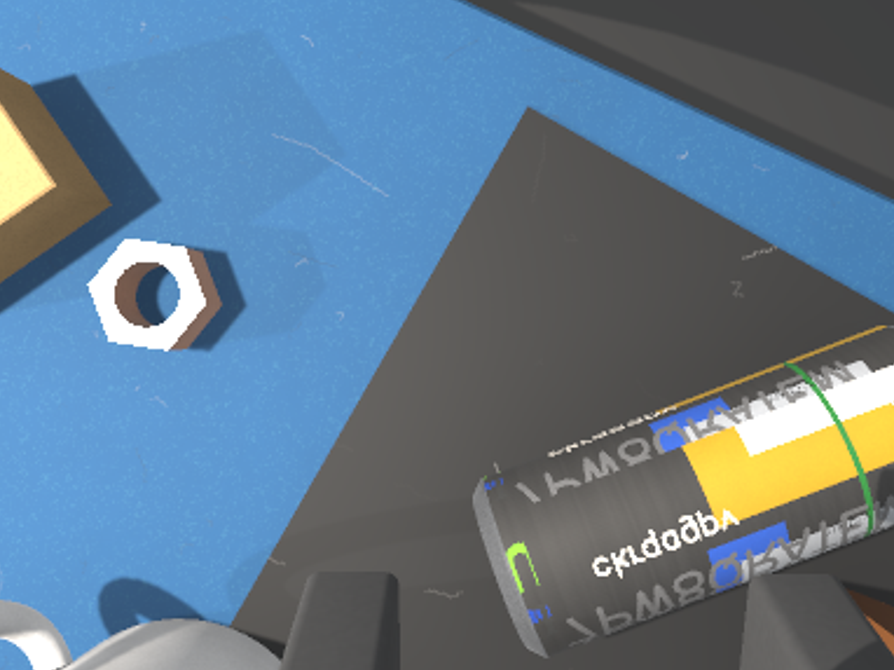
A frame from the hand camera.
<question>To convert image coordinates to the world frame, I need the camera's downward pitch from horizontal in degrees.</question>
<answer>87°.</answer>
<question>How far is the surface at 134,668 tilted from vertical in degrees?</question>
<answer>1°.</answer>
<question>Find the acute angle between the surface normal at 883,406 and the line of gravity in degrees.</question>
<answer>24°.</answer>
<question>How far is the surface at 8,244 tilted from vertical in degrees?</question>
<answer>0°.</answer>
